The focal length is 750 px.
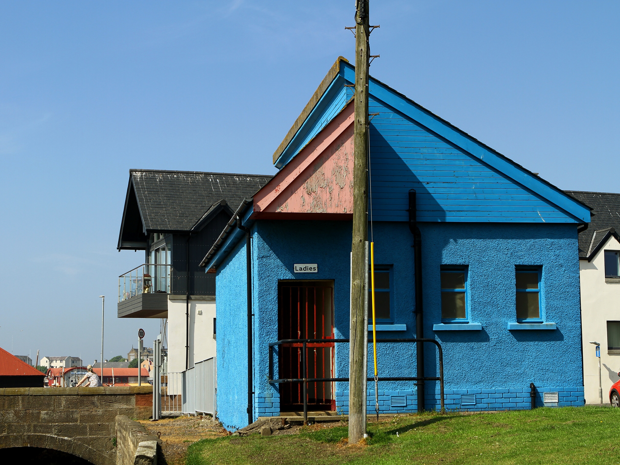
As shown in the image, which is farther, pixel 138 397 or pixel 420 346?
pixel 138 397

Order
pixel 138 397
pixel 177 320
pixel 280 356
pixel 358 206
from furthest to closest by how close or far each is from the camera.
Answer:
pixel 177 320, pixel 138 397, pixel 280 356, pixel 358 206

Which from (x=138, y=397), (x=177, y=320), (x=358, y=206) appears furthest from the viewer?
(x=177, y=320)

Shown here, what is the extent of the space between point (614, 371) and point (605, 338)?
1.42m

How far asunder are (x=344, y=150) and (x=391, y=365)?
12.6ft

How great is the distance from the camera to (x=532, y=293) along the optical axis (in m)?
14.1

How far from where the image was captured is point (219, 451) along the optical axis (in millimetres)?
10759

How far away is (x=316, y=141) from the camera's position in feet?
41.8

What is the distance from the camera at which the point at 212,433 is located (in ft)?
48.3

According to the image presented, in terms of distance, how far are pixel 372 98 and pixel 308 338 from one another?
15.1 feet

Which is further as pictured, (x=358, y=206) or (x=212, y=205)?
(x=212, y=205)

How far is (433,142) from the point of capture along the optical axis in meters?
14.1

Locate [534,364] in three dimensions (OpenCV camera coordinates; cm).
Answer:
(407, 239, 1366)

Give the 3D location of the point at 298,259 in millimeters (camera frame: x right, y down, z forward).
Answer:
(-204, 474, 13077)

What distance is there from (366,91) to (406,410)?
18.9ft

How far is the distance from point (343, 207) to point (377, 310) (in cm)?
209

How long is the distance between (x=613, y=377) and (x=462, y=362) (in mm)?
20840

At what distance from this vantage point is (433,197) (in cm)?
1385

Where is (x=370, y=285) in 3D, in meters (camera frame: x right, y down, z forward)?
(1.06, 0.92, 13.10)

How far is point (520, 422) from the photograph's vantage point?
10625 mm

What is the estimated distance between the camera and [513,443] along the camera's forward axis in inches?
362

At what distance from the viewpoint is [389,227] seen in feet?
44.6

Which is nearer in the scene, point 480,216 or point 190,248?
point 480,216
